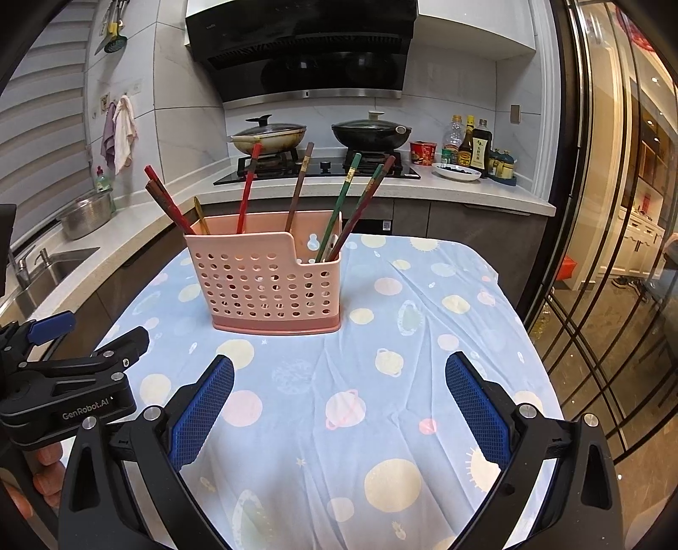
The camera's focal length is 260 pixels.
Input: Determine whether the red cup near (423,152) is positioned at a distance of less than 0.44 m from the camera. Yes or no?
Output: no
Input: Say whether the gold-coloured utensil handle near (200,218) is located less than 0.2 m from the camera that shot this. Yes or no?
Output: no
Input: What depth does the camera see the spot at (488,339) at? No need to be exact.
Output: around 0.32 m
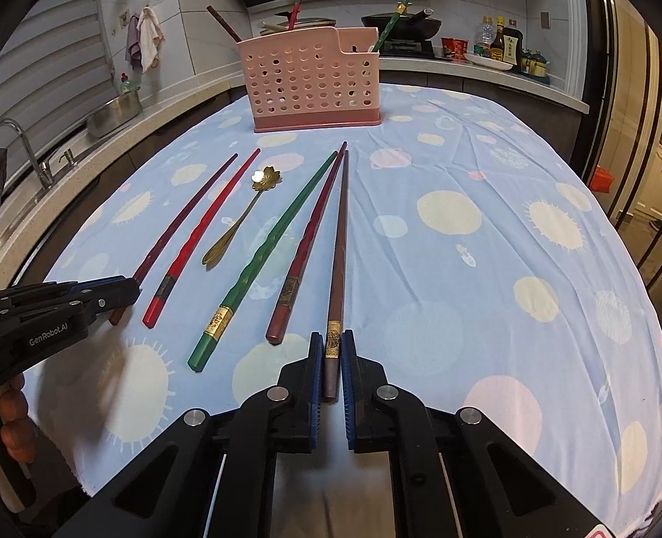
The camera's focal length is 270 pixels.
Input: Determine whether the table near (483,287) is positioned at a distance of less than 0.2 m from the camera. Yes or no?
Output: yes
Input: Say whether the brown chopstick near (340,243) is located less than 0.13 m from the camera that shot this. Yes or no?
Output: no
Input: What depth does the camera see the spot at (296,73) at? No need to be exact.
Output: around 0.28 m
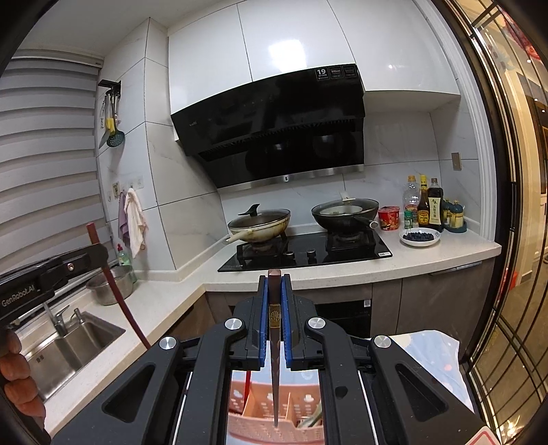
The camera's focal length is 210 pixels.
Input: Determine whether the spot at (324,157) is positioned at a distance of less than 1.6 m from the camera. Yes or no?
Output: yes
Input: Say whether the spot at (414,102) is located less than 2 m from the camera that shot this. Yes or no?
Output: yes
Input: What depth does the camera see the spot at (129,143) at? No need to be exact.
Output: around 0.78 m
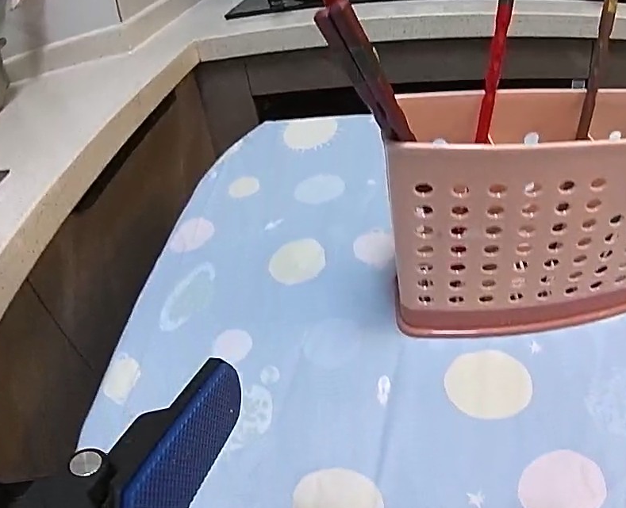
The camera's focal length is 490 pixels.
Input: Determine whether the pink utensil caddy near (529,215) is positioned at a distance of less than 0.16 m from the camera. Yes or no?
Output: no
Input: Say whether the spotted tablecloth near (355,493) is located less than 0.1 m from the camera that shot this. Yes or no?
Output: no
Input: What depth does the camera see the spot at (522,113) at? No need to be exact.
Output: around 0.27 m
